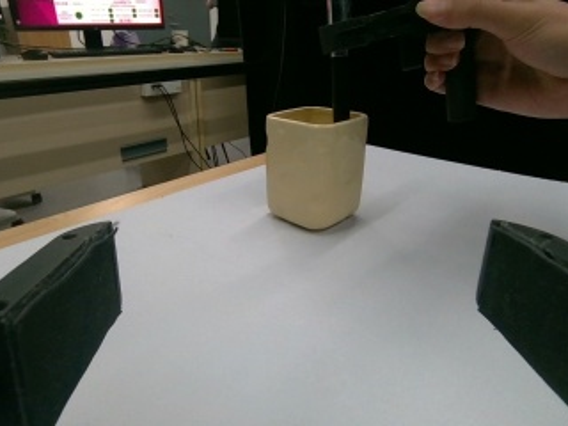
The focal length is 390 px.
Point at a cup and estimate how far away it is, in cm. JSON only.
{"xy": [316, 146], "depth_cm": 35.2}
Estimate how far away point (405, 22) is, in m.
0.299
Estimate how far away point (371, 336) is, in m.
0.257
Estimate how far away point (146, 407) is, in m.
0.210
